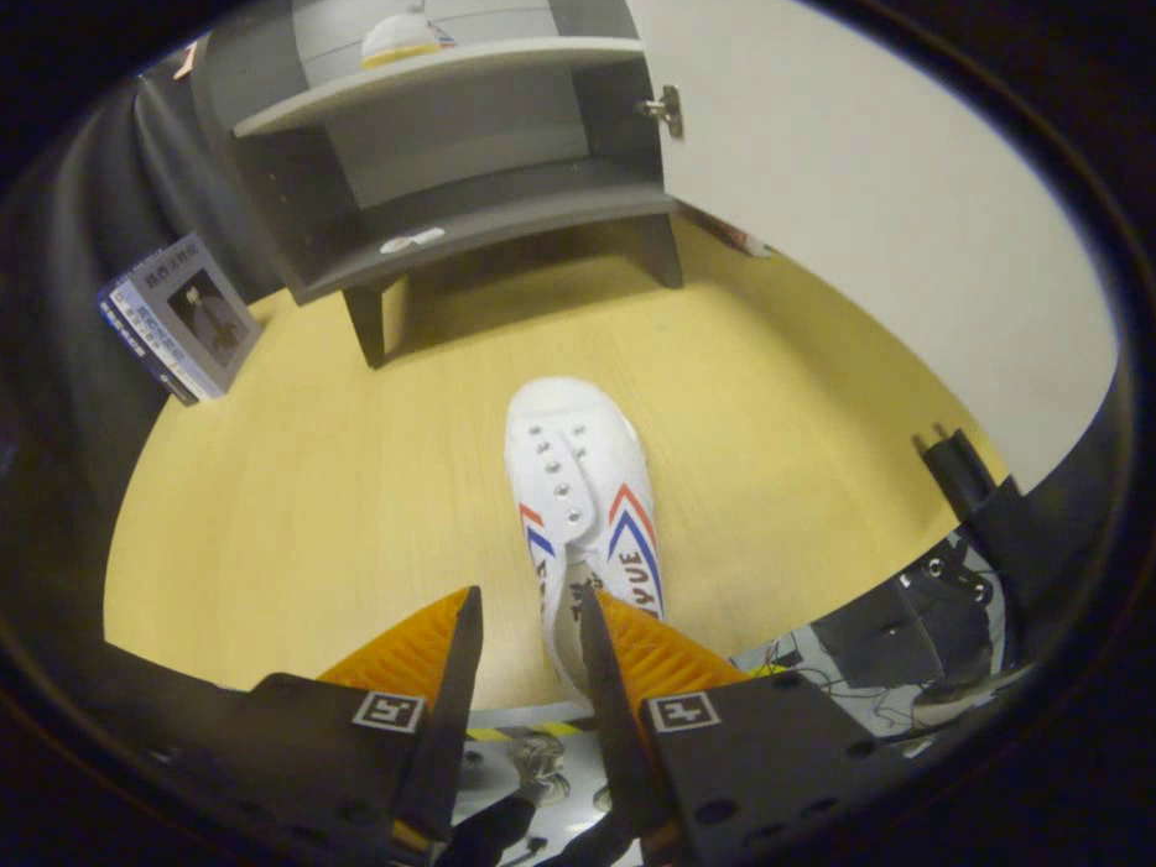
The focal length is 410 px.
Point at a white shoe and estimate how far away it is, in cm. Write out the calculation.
Pixel: (574, 450)
Opposite edges: (528, 546), (651, 518)
Apparent span = √((651 - 528)² + (546 - 518)²) = 126 px
Physical span ≈ 6.7 cm
Distance from the camera = focal length × physical span / apparent span = 410 × 6.7 / 126 = 21.8 cm
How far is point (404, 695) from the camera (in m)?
0.069
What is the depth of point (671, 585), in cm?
23.2
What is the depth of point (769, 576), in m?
0.222
